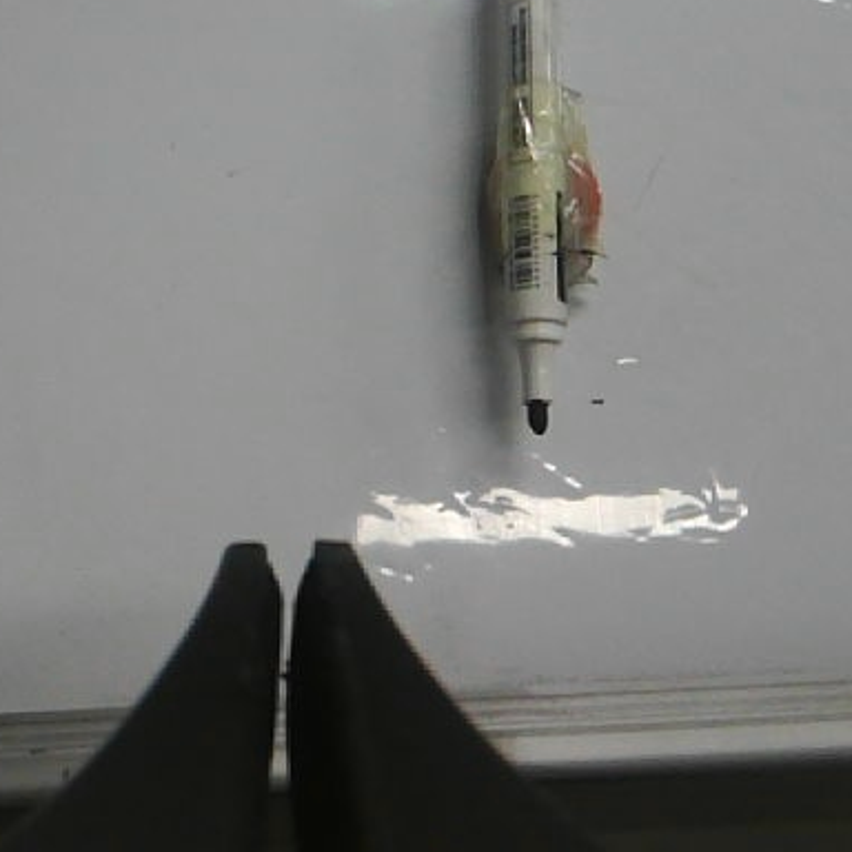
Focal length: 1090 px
What two moves in the plane at right angles to the fingers would put the TCP in line with the white marker? No need to be exact. Spell it out.
Right: sixty-two millimetres and up: eleven millimetres
Does the TCP fall short of the white marker after 400 millimetres along its heading? True or false?
False
